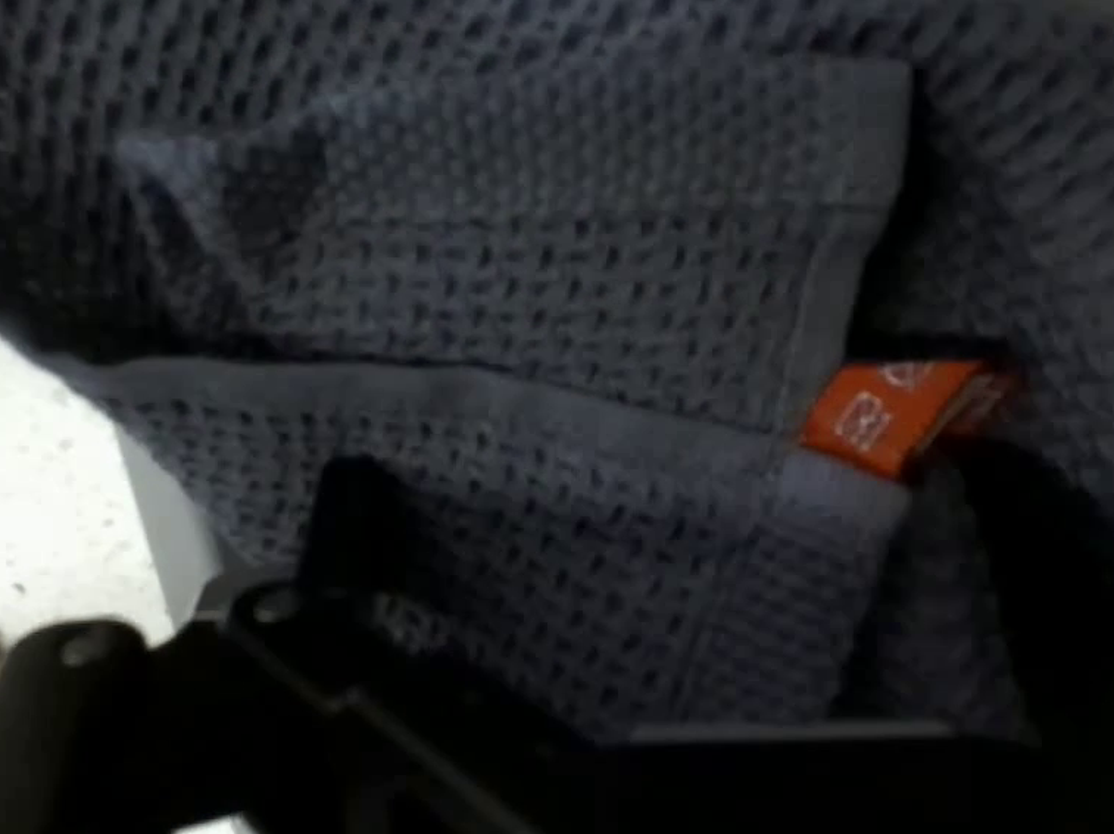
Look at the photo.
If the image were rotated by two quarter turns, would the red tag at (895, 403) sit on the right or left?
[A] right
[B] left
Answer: B
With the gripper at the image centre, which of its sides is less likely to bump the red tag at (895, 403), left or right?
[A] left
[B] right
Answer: A
